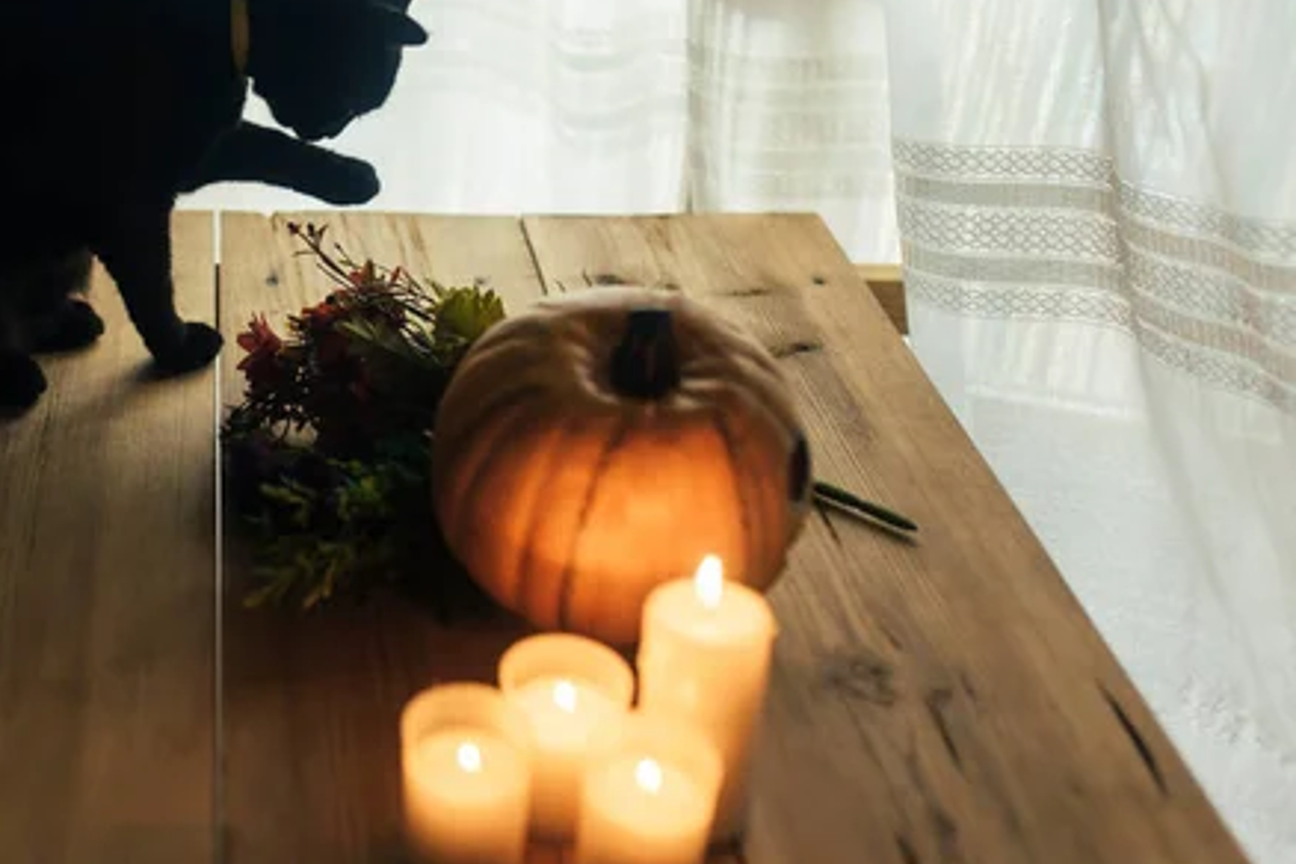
Tell me the distance between the lit candle at (711, 673) and the black cat at (57, 137). Answer in metres. Around 0.5 m, point to point.
Could you tell me whether the orange pumpkin would fit into a gap 0.1 m wide? No
What's the range from the camera to the floral arrangement at (365, 436), in metres? I'd say 1.5 m.
What's the minimum gripper opening that fits around the floral arrangement at (365, 436), in metres? Looks like 0.2 m.
Would the lit candle at (711, 673) make it through a 0.04 m-wide passage? No
I want to know how far the lit candle at (711, 673) is from the camera. Answer in metres. That's 1.2 m.
Please, the length of the floral arrangement at (365, 436), in metres? It's 0.4 m long.
